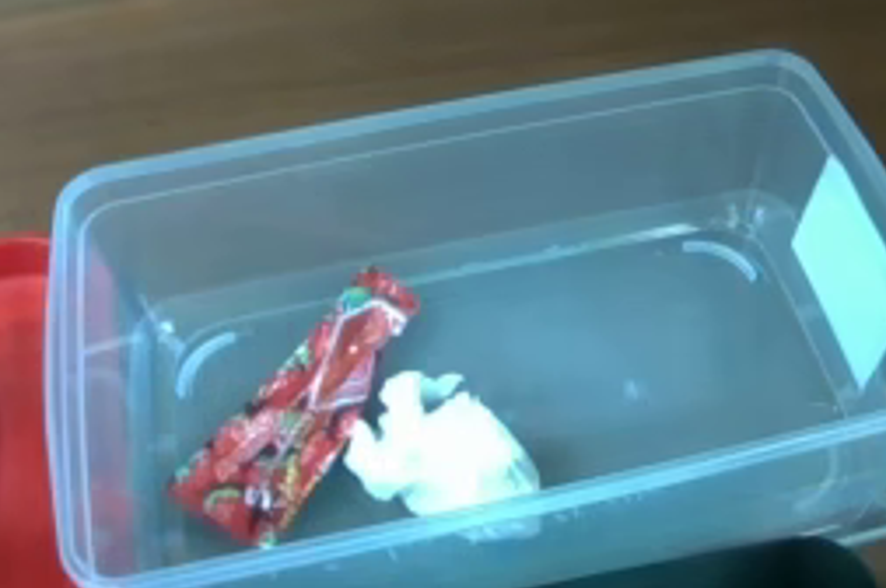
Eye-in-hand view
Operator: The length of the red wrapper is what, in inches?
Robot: About 5 in
